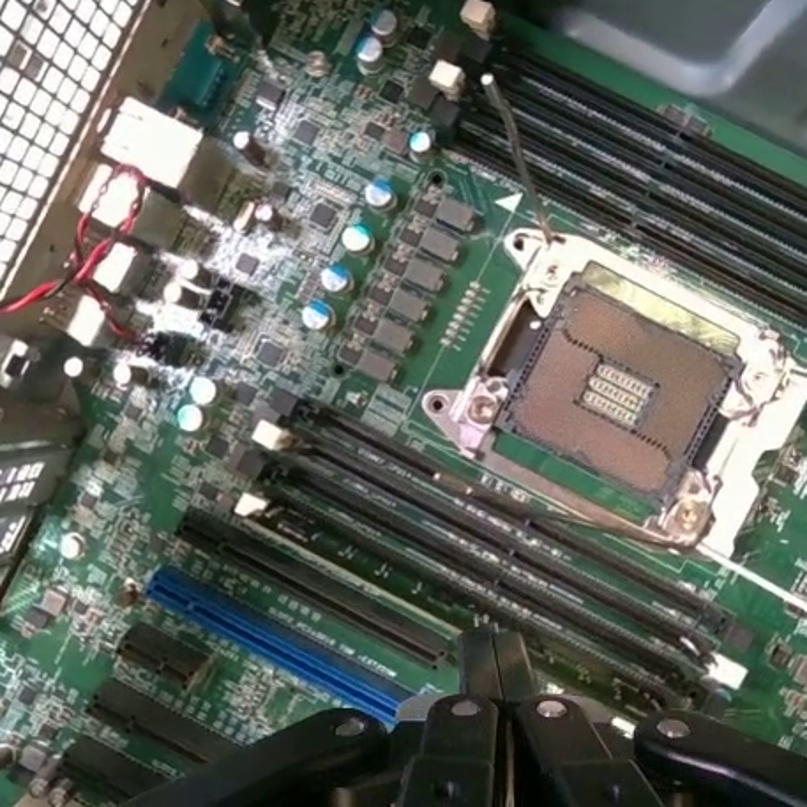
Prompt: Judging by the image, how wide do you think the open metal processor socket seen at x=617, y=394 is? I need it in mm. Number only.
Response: 86

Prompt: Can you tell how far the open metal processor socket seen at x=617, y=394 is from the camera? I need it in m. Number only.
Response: 0.215

